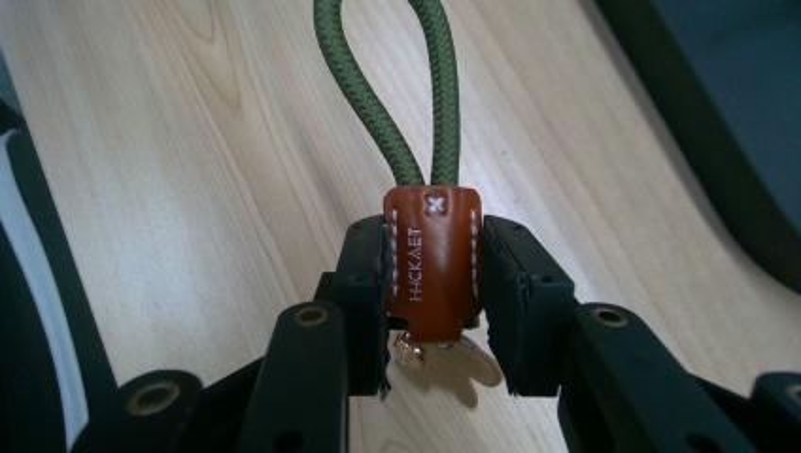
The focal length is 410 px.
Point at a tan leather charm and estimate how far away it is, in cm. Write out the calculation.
Position in the image: (431, 212)
Edge pixels: (432, 185), (432, 342)
Size in the image = 342 - 185 = 157 px
True size ~ 3.7 cm
Depth = focal length * true size / size in the image = 410 * 3.7 / 157 = 9.7 cm
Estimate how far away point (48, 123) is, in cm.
20.2
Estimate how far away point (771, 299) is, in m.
0.179
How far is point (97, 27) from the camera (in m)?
0.210
